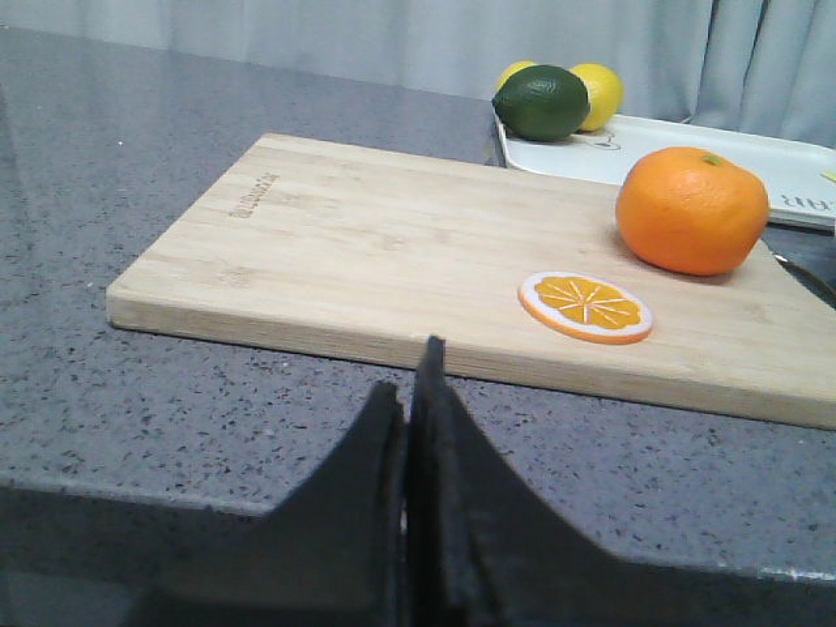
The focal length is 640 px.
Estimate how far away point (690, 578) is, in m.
0.19
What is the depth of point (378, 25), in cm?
73.0
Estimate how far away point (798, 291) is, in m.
0.34
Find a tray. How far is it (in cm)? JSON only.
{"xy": [602, 156], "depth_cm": 59.1}
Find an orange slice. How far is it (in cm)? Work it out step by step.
Location: (588, 307)
Edge pixels: (521, 286), (650, 329)
Size in the image = √((650 − 521)² + (329 − 286)²) = 136 px
True size ≈ 5.7 cm
Depth = focal length × true size ÷ size in the image = 640 × 5.7 ÷ 136 = 26.8 cm
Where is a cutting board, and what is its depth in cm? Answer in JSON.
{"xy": [327, 248], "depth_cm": 30.7}
